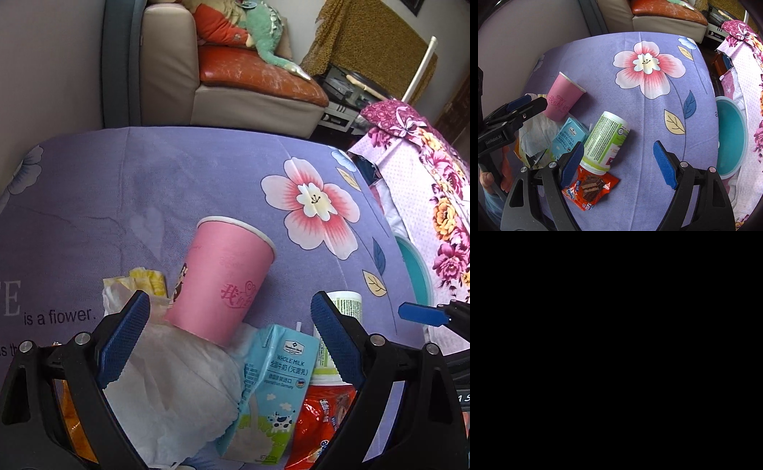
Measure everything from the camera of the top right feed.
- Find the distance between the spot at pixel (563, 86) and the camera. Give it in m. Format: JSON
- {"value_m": 0.174}
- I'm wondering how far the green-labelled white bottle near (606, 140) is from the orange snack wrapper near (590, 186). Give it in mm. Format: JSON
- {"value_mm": 89}
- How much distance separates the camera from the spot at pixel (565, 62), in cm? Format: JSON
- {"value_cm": 28.5}
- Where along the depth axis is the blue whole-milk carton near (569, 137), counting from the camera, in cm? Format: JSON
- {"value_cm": 17.1}
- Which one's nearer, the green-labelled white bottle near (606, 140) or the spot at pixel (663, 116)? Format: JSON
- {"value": "green-labelled white bottle near (606, 140)"}
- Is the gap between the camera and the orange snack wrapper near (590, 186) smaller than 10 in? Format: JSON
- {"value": true}
